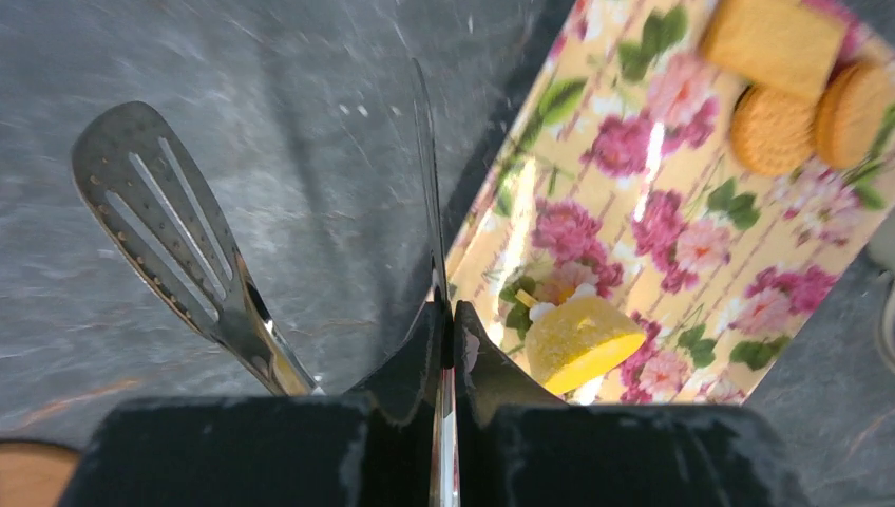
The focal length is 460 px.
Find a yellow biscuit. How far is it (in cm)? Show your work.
Pixel: (772, 145)
Edges: (769, 175), (774, 90)
Span in the image = √((774 − 769)² + (175 − 90)²) = 85 px
Actual span ≈ 3.9 cm
Distance = focal length × actual span / span in the image = 460 × 3.9 / 85 = 21.1 cm
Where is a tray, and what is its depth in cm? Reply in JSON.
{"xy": [623, 208], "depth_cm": 22.3}
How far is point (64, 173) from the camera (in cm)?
17.4
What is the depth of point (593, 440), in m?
0.03
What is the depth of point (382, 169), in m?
0.20
